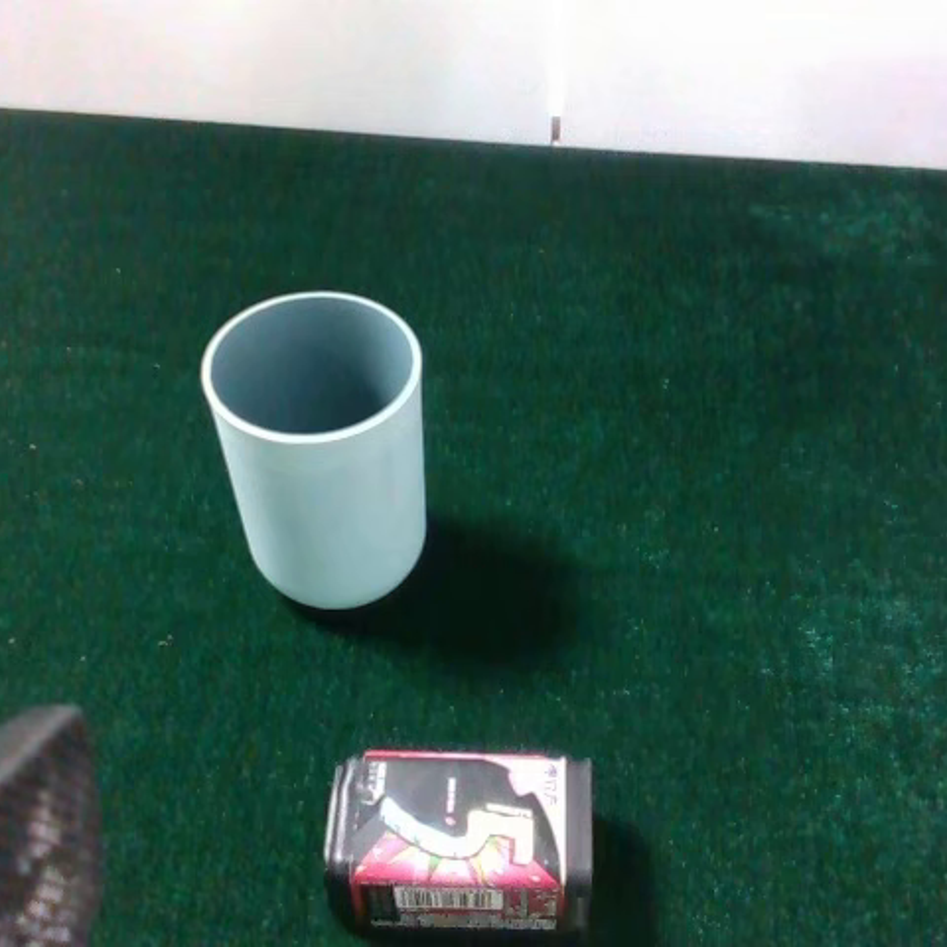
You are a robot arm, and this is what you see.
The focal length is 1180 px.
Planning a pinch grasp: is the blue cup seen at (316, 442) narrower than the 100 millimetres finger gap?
yes
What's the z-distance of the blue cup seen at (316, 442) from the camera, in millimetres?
369 millimetres
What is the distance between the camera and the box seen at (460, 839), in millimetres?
348 millimetres
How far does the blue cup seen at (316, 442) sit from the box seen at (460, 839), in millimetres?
127 millimetres
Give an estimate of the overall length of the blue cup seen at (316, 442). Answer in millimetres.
114 millimetres
